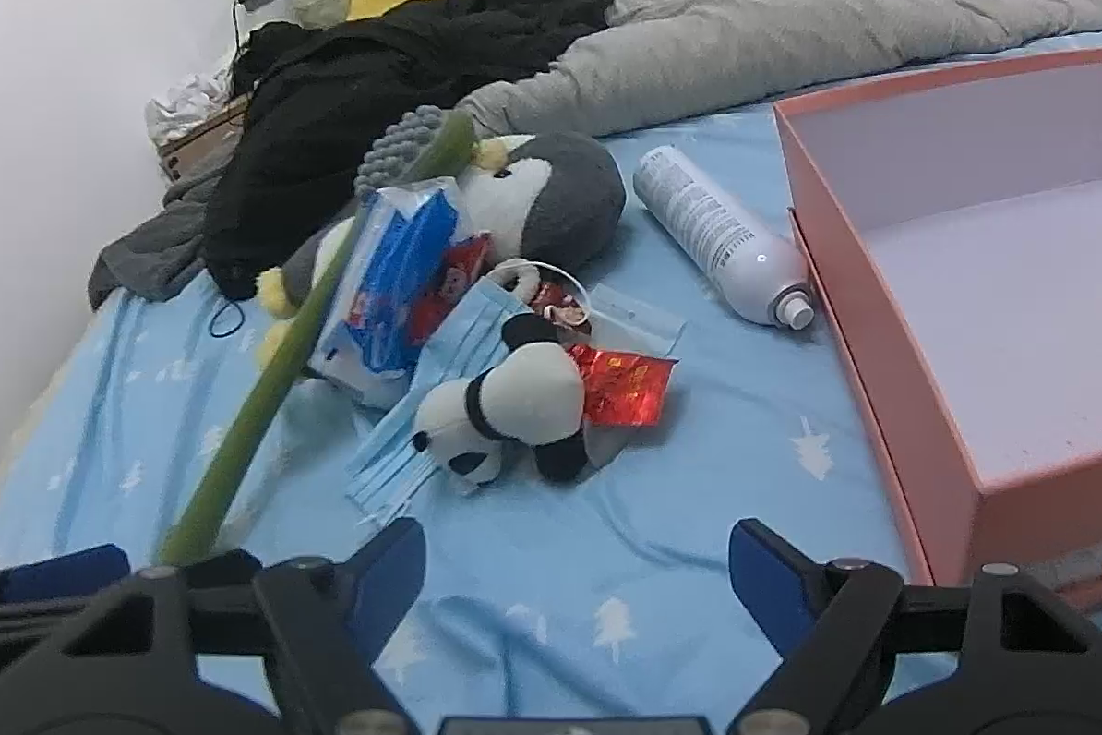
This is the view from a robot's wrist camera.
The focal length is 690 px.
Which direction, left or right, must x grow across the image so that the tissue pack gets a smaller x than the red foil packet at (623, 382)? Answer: right
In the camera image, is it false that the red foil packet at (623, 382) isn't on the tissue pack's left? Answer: no
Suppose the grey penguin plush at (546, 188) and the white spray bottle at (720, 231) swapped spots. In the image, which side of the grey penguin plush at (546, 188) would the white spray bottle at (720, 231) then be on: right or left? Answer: left
